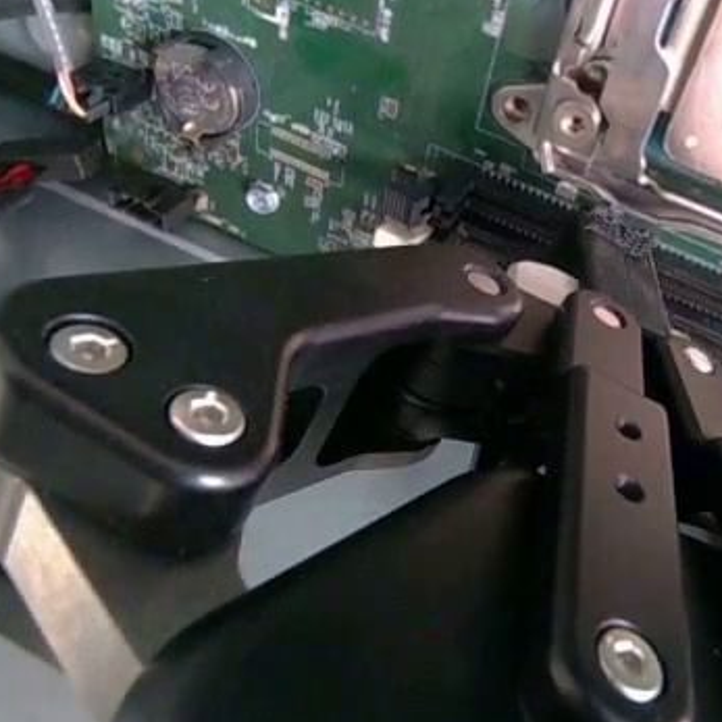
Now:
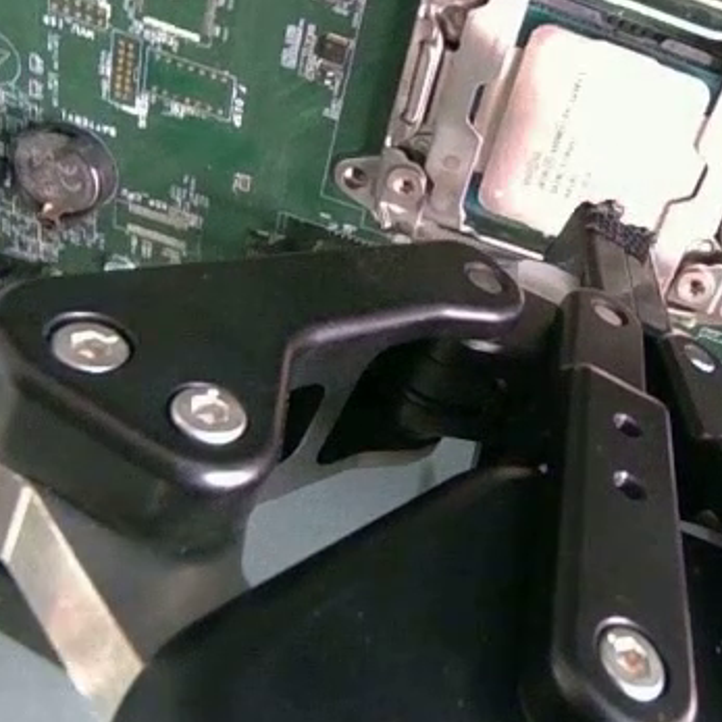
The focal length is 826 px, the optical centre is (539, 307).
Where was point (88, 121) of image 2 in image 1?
[228, 31]
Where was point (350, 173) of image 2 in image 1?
[511, 104]
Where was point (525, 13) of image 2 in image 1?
out of view
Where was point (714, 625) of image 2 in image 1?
on the gripper
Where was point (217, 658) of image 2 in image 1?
on the gripper
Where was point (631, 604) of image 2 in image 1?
on the gripper
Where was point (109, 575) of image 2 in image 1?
on the gripper
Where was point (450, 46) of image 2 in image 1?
out of view
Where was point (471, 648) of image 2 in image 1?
on the gripper
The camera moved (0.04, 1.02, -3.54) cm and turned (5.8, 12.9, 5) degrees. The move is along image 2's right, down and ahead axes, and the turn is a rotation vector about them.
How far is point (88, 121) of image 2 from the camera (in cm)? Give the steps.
In image 1: (228, 31)
Lens distortion: small
Corrected for the turn = (228, 31) rotated by (-5.8, -12.9, -5) degrees = (-18, 133)
Disparity in x = -18 - 88 = -106 px
Pixels from centre = -18 - 539 = -557 px
Depth = (focal length * move right - pixels from centre * move ahead) / disparity = (826 * 0.04 - (-557) * (-3.54)) / (-106) = (33.04 - 1971.78) / (-106) = -1938.74 / (-106) = 18.3 cm
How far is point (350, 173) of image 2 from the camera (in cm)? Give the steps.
In image 1: (511, 104)
Lens distortion: small
Corrected for the turn = (511, 104) rotated by (-5.8, -12.9, -5) degrees = (308, 197)
Disparity in x = 308 - 350 = -42 px
Pixels from centre = 308 - 539 = -231 px
Depth = (focal length * move right - pixels from centre * move ahead) / disparity = (826 * 0.04 - (-231) * (-3.54)) / (-42) = (33.04 - 817.74) / (-42) = -784.7 / (-42) = 18.7 cm
